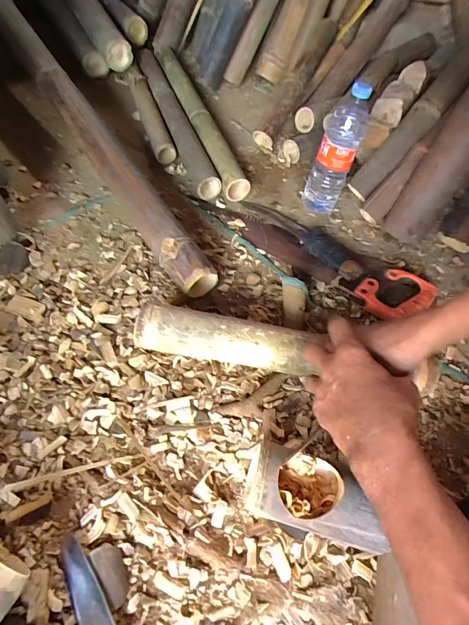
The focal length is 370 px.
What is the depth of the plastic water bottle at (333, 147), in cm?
70.3
